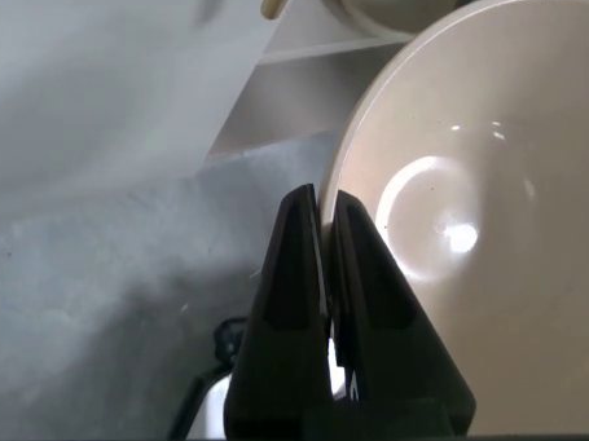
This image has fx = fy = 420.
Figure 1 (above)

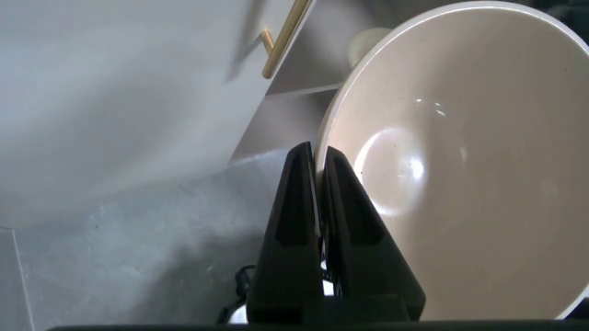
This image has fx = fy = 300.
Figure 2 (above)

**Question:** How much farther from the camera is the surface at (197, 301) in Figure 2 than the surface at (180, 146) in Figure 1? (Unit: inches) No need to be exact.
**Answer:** 8 inches

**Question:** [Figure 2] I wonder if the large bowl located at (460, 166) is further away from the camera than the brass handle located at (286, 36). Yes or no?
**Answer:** no

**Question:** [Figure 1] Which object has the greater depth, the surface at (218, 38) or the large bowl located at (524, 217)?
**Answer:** the surface at (218, 38)

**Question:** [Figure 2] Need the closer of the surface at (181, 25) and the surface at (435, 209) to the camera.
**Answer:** the surface at (435, 209)

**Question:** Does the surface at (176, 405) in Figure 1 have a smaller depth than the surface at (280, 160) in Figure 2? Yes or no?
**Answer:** yes

